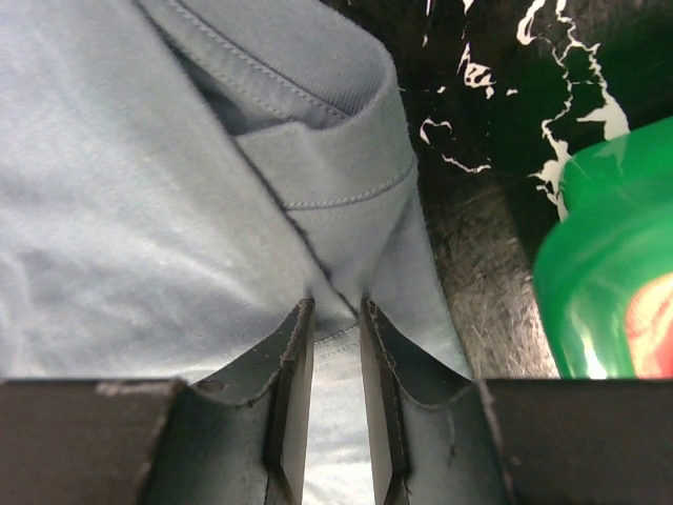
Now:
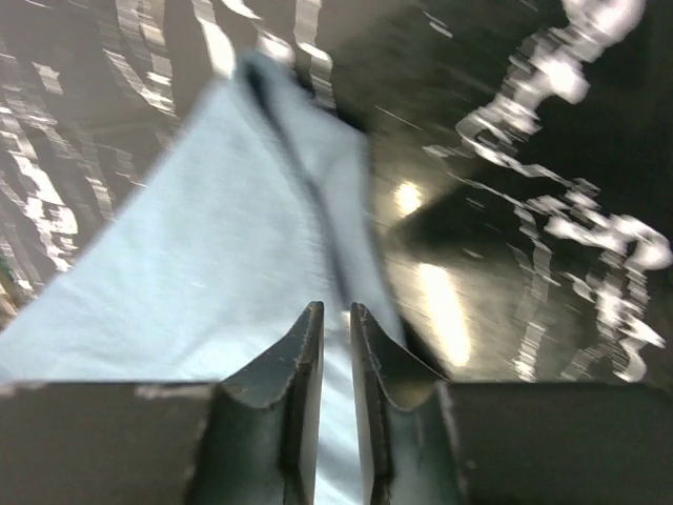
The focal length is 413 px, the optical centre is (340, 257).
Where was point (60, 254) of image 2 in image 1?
out of view
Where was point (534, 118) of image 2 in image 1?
out of view
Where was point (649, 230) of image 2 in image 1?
out of view
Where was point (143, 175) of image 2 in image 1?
out of view
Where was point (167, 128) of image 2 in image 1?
out of view
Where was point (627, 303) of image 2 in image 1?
out of view
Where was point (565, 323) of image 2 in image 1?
out of view
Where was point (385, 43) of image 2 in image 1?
out of view
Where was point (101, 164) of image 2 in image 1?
out of view
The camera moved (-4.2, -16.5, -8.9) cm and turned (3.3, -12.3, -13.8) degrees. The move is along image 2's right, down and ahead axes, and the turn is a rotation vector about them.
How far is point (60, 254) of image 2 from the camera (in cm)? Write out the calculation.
Same point in image 1: out of view, so can't triangulate
Depth ≈ 30.9 cm
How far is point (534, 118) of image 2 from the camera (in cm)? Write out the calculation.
Same point in image 1: out of view, so can't triangulate
Depth ≈ 12.3 cm
